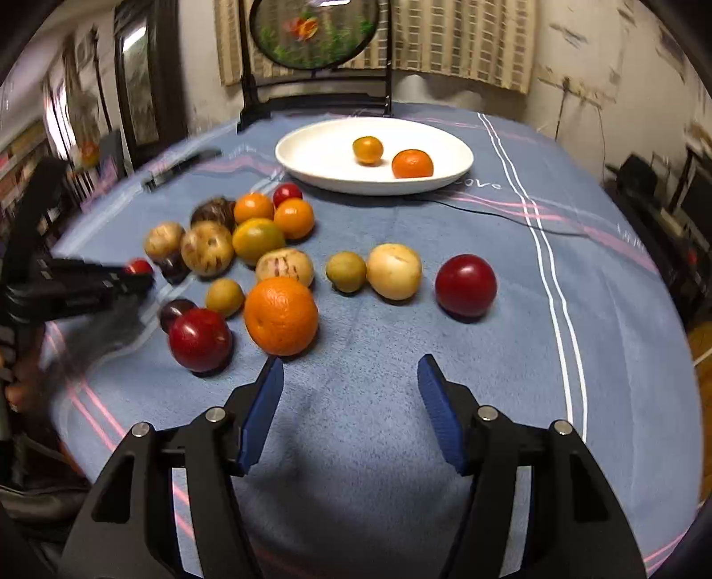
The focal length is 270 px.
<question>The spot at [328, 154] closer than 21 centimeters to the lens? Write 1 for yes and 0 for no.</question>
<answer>0</answer>
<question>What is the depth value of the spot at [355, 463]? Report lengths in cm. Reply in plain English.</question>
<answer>Around 11.3 centimeters.</answer>
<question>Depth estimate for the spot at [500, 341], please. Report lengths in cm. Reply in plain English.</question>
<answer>About 15.6 centimeters from the camera.</answer>
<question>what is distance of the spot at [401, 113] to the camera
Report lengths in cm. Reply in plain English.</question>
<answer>Somewhere near 53.0 centimeters.</answer>
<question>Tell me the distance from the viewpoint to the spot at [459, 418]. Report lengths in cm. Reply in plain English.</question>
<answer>I'd estimate 7.3 centimeters.</answer>
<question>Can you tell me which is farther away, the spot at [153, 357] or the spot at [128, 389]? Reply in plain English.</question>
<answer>The spot at [153, 357] sits farther back.</answer>
